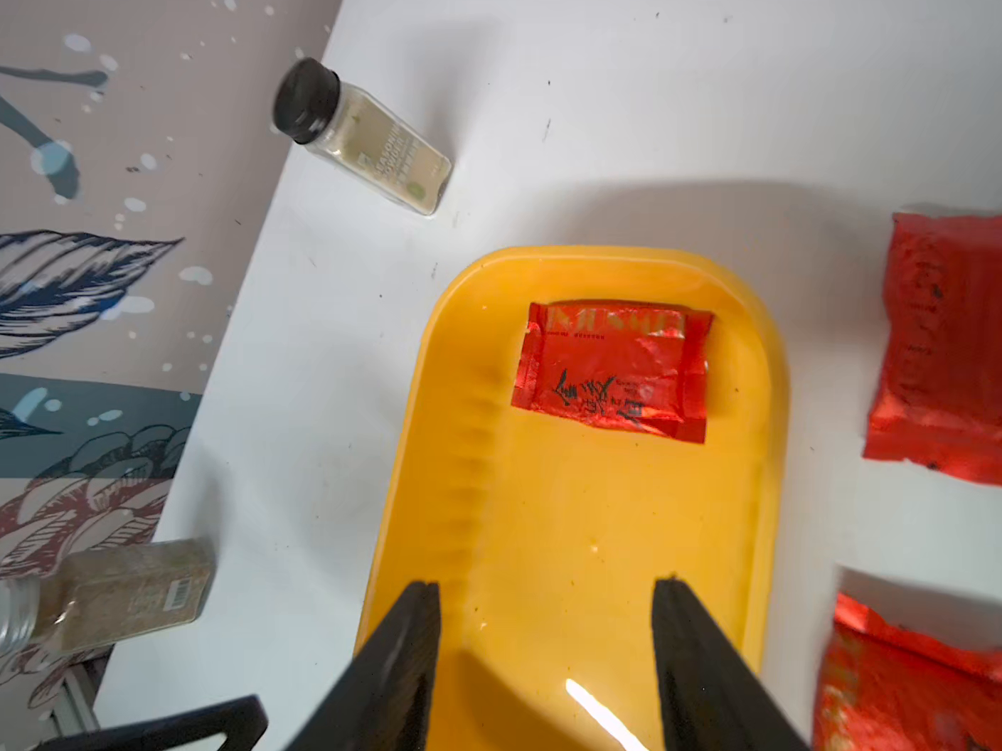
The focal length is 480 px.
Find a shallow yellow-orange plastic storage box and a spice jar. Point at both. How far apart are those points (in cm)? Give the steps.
Shallow yellow-orange plastic storage box: pixel (541, 512), depth ≈ 25.1 cm
Spice jar: pixel (328, 112), depth ≈ 26.3 cm
Offset in the image plane ≈ 23.2 cm
Depth offset = 26.3 − 25.1 = 1.2 cm
Distance = √(offset in the image plane² + depth offset²) = √(23.2² + 1.2²) = 23.2 cm
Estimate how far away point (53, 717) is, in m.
0.469
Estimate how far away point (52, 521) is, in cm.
43.5
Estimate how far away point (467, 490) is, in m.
0.257
